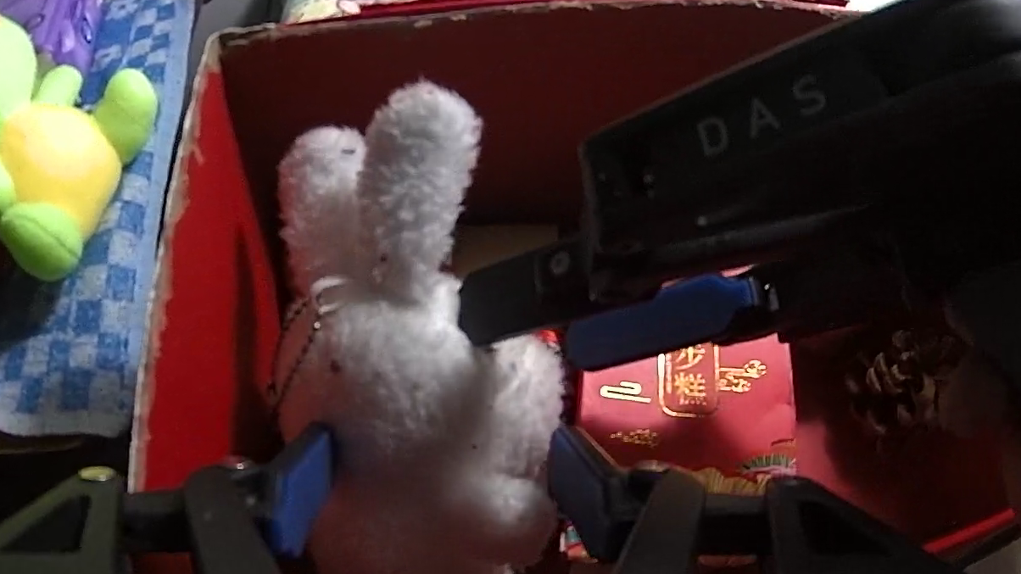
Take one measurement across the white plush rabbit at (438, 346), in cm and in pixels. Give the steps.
True size ≈ 6.9 cm
Edges: (283, 346), (549, 346)
Size in the image = 549 - 283 = 266 px
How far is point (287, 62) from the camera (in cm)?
18.9
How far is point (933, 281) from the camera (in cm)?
8.7
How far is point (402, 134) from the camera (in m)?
0.15
